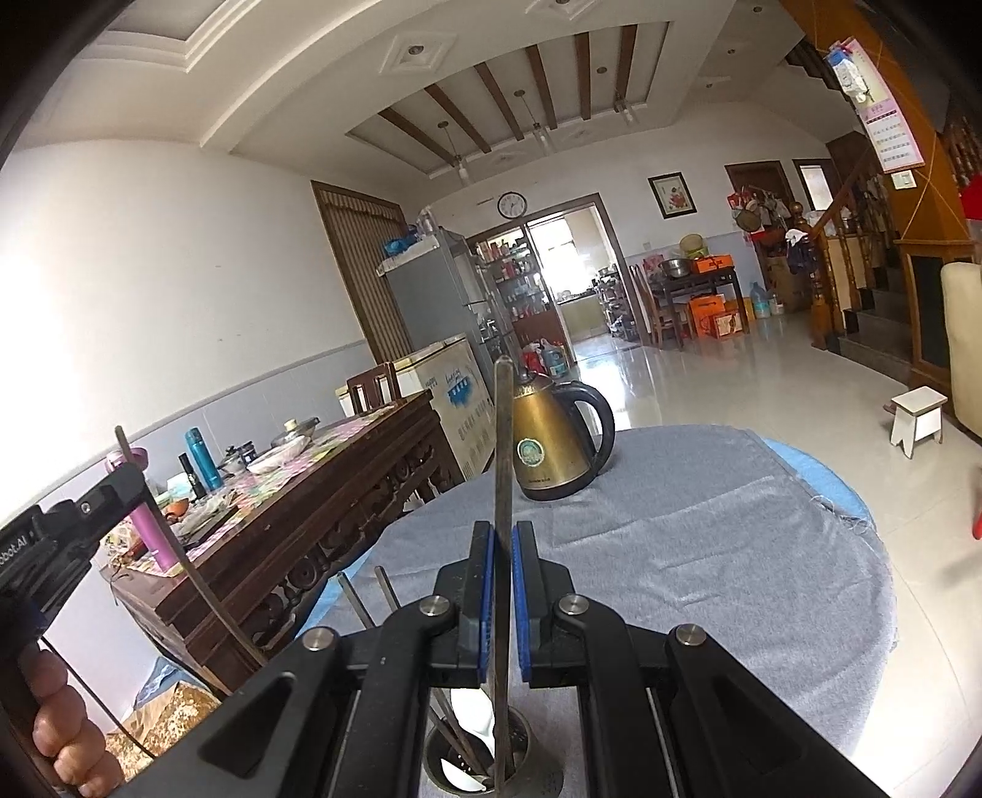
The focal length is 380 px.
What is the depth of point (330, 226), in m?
2.408
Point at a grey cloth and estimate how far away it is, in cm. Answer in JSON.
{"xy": [705, 551], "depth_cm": 39.7}
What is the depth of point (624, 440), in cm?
77.3
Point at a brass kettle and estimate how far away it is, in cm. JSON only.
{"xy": [547, 441], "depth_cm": 64.0}
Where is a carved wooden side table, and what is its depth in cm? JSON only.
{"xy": [296, 521], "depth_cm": 59.5}
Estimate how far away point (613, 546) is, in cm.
48.3
